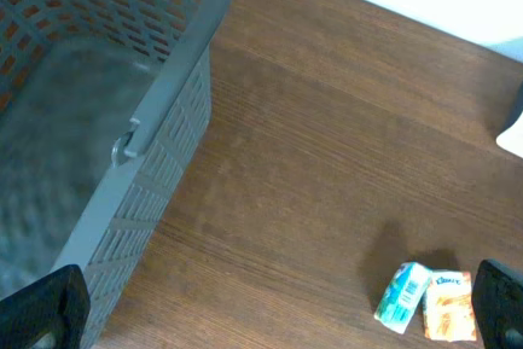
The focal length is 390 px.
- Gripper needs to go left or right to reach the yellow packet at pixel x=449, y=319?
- Right.
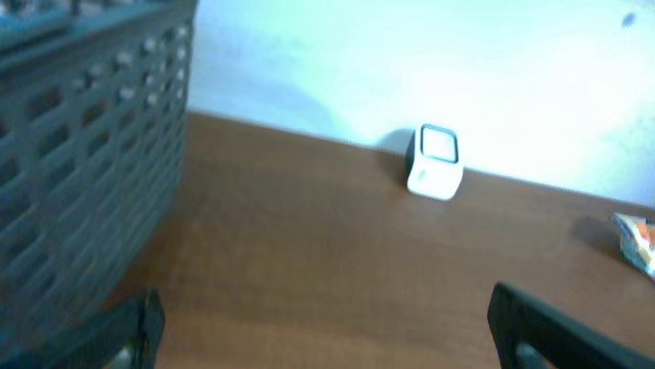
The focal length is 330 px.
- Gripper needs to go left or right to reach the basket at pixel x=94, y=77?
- Left.
